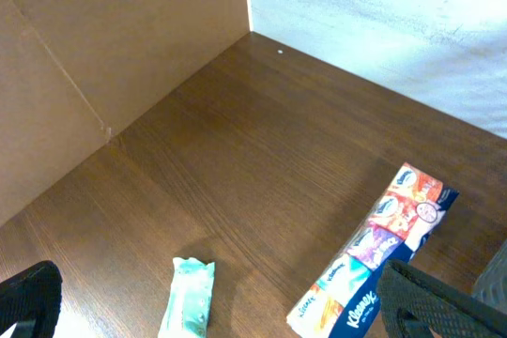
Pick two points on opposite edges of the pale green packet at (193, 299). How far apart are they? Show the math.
Actual span ≈ 5.3 cm
Opposite edges: (170, 296), (210, 302)
Apparent span = √((210 - 170)² + (302 - 296)²) = 40 px
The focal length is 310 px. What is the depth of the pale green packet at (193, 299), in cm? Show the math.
Depth = focal length × actual span / apparent span = 310 × 5.3 / 40 = 41.1 cm
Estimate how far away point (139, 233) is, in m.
0.49
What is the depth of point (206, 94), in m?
0.65
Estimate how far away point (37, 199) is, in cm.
56.4
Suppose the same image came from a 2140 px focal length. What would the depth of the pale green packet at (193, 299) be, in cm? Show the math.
Depth = focal length × actual span / apparent span = 2140 × 5.3 / 40 = 283.6 cm
